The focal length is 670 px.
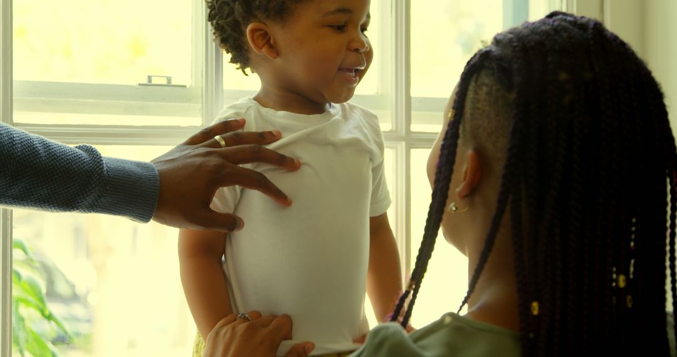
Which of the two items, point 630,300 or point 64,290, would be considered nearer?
point 630,300

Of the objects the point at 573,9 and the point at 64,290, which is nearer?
the point at 64,290

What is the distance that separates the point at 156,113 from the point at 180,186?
0.40 metres

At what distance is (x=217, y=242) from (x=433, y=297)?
2.13 feet

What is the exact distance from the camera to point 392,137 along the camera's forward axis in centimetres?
144

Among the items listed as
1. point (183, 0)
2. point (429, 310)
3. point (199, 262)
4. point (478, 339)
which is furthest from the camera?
point (429, 310)

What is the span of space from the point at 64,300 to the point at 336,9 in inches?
29.5

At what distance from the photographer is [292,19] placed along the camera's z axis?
115 cm

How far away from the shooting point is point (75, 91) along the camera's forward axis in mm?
1283

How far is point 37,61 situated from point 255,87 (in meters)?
0.42

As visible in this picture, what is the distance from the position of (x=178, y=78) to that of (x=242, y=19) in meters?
0.24

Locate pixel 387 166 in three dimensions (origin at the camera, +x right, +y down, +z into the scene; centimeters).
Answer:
(11, -3, 148)

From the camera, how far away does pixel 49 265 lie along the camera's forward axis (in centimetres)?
126

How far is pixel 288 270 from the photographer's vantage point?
1.13 meters

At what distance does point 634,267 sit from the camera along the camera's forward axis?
0.80 m

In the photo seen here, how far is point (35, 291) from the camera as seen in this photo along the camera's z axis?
125 centimetres

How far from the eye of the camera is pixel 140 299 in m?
1.34

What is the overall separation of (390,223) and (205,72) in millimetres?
503

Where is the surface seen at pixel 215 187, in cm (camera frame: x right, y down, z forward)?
(-18, 1, 99)

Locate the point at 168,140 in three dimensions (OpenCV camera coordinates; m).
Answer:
(-0.32, -0.07, 1.29)

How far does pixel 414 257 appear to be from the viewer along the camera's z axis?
59.5 inches

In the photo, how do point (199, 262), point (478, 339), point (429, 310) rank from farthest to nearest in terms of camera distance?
1. point (429, 310)
2. point (199, 262)
3. point (478, 339)
